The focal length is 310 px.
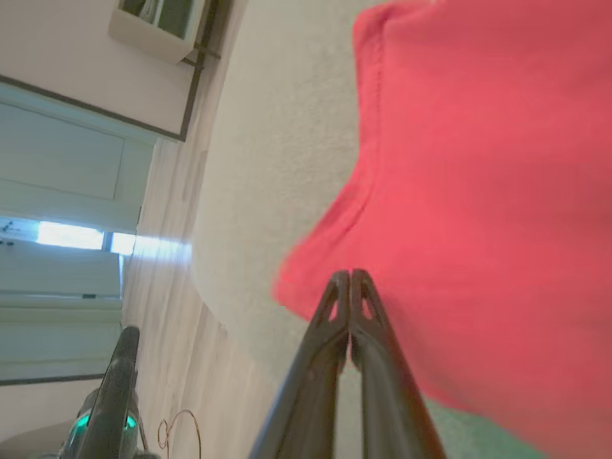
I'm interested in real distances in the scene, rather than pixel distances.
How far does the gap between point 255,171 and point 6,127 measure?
2.889m

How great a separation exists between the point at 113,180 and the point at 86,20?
1211 mm

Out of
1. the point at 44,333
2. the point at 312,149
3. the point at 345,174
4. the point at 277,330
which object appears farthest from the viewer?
the point at 44,333

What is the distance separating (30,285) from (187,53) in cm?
253.5

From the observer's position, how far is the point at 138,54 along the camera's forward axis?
6.491 ft

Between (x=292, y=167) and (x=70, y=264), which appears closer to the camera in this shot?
(x=292, y=167)

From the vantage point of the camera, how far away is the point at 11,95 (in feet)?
7.501

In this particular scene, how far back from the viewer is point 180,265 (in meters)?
1.910

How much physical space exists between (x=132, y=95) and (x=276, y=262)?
85.65 inches

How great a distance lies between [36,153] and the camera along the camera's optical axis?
96.16 inches

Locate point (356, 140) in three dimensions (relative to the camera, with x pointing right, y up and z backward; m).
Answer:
(0.030, 0.052, -0.186)

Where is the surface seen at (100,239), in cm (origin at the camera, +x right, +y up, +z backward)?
(-193.0, -10.2, -318.7)

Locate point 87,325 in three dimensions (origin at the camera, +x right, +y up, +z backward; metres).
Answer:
(-2.100, -0.929, -3.179)

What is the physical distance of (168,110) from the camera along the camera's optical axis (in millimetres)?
2131

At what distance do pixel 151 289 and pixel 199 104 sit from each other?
4.425 ft

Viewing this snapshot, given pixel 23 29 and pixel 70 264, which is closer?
pixel 23 29

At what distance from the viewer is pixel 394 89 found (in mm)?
130

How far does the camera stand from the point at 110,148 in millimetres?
2666

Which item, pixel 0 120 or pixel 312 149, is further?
pixel 0 120

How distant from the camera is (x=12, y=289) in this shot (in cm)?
288.8

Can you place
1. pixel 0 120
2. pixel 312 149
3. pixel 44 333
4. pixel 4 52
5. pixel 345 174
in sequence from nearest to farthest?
pixel 345 174 < pixel 312 149 < pixel 4 52 < pixel 0 120 < pixel 44 333

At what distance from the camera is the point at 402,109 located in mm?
126

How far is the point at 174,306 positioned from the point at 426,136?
200.4 centimetres
